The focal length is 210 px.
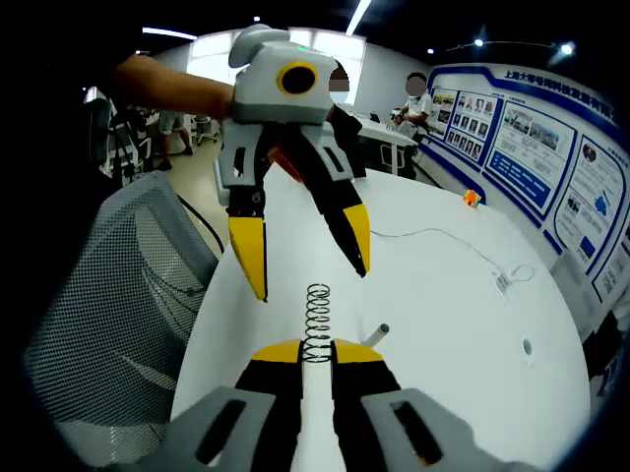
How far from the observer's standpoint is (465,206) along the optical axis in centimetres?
67.4

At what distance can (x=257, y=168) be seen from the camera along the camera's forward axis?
0.13 meters

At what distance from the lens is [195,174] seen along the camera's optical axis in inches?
86.84

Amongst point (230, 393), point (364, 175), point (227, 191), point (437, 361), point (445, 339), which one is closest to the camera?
point (230, 393)

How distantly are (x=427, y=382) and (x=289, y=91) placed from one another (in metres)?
0.33

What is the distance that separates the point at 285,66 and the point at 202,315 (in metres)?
0.27

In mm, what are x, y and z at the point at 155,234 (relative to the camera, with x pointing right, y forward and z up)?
(-206, 203, 11)

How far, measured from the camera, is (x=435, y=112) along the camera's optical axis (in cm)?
298.6

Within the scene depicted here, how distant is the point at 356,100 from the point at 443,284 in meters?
4.55

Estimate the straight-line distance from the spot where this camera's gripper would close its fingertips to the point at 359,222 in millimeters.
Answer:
85

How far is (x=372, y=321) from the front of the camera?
25.7 centimetres

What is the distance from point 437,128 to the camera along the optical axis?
300.3 centimetres

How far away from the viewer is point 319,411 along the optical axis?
0.528 feet

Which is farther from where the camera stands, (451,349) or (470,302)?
(470,302)

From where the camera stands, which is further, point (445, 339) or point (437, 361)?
point (445, 339)

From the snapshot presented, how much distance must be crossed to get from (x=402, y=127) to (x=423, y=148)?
187.8cm

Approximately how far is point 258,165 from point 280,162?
9.0 centimetres

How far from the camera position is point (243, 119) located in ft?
0.41

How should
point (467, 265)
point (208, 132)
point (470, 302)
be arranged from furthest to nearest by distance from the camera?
point (208, 132), point (467, 265), point (470, 302)

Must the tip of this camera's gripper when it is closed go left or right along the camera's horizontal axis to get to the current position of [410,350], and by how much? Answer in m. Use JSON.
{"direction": "right", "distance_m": 0.117}

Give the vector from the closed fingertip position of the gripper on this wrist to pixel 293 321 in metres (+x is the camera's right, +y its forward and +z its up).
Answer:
(-0.034, 0.116, -0.034)

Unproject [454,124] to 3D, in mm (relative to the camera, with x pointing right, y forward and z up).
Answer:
(2266, 2492, 1991)

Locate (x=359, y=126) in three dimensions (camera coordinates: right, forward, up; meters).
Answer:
(0.204, 0.897, 0.579)

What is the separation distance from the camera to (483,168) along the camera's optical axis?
1.97 meters

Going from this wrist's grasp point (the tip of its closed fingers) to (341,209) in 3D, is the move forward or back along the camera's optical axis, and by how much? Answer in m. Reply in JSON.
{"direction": "forward", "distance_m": 0.024}

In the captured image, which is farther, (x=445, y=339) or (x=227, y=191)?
(x=445, y=339)

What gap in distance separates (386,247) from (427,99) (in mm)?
2512
